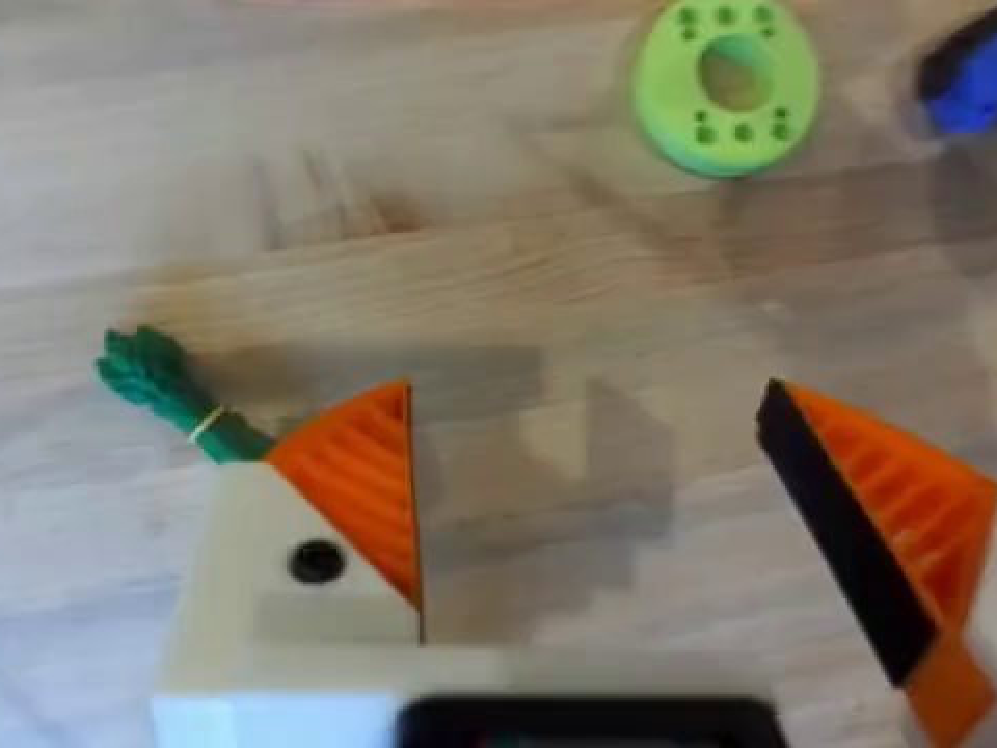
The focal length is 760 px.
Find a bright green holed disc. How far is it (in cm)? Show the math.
Position in the image: (725, 73)
Edge pixels: (632, 88), (819, 88)
Size in the image = 819 - 632 = 187 px
True size ≈ 9.0 cm
Distance from the camera = focal length · true size / size in the image = 760 · 9.0 / 187 = 36.6 cm
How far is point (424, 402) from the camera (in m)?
0.349
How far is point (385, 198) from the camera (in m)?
0.353
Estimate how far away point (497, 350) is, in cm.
35.4
